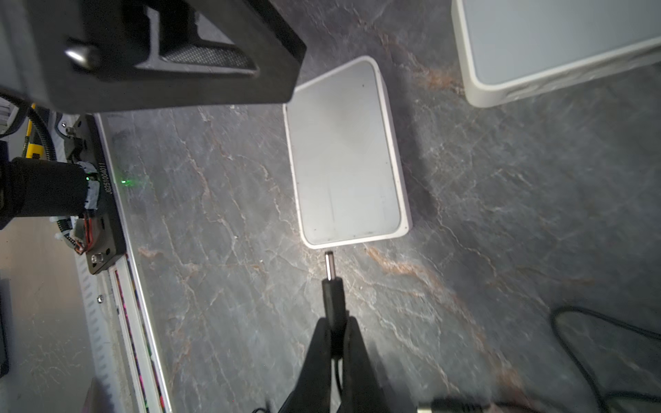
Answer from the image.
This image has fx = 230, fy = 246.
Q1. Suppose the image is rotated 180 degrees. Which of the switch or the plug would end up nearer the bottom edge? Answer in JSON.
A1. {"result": "the switch"}

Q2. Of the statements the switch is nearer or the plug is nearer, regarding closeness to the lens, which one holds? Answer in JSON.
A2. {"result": "the plug is nearer"}

